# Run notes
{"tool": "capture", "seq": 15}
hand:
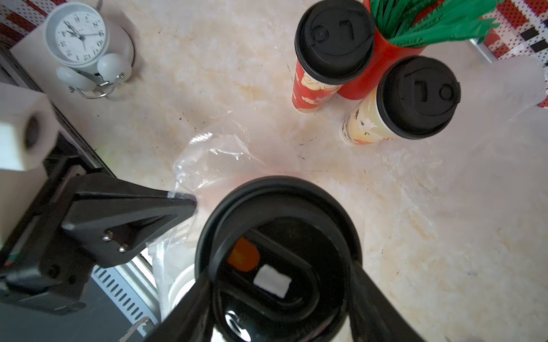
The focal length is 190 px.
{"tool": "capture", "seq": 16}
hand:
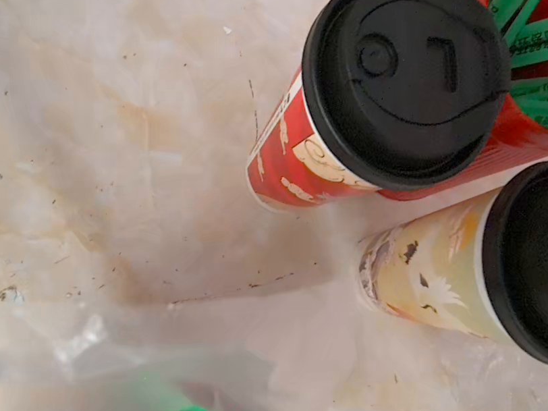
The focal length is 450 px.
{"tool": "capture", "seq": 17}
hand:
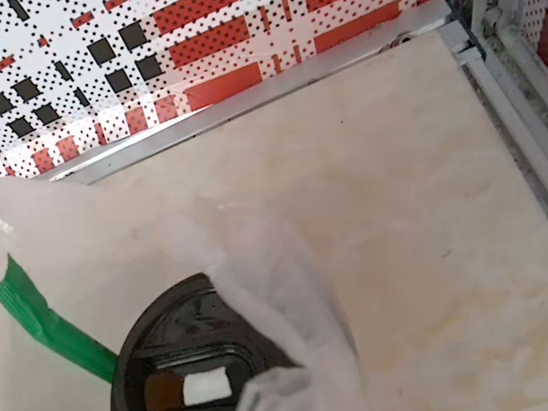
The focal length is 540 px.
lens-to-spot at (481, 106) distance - 43.5 cm.
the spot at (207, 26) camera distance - 48.0 cm.
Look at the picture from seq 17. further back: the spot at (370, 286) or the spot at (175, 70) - The spot at (175, 70).
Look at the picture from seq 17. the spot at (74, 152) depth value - 52.8 cm.
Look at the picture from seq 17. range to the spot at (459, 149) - 42.0 cm.
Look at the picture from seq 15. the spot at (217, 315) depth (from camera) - 8.5 cm.
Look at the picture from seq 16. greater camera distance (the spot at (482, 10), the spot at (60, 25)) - The spot at (60, 25).
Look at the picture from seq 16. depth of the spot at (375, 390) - 36.2 cm.
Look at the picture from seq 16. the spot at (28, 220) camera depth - 30.1 cm.
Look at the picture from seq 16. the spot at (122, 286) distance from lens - 31.4 cm.
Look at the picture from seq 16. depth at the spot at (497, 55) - 20.4 cm.
